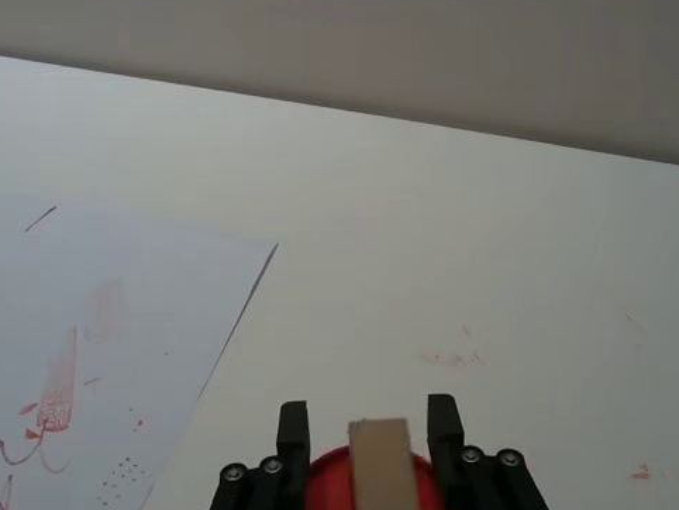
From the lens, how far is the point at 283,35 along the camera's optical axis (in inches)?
14.80

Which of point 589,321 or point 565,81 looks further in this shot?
point 565,81

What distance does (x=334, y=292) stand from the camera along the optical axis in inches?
10.88

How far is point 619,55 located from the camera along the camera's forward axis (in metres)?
0.327

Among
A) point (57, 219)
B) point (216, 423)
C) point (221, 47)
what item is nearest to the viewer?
point (216, 423)

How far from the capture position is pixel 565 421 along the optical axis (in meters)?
0.227

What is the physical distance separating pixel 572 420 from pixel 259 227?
0.183 meters

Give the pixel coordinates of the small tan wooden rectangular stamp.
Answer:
(379,474)

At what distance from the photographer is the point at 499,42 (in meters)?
0.342

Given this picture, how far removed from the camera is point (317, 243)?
11.77 inches

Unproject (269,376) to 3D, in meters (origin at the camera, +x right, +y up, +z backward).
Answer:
(-0.030, -0.054, -0.242)

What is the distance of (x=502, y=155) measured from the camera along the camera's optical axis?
0.352m

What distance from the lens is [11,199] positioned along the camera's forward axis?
31.6cm

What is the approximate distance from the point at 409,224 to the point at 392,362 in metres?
0.091

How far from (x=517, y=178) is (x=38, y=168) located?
28.8 centimetres

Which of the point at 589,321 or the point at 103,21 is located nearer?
the point at 589,321

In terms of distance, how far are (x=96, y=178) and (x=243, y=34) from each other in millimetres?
140

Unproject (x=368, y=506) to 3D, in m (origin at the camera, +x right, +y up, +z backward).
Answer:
(0.007, -0.062, -0.133)
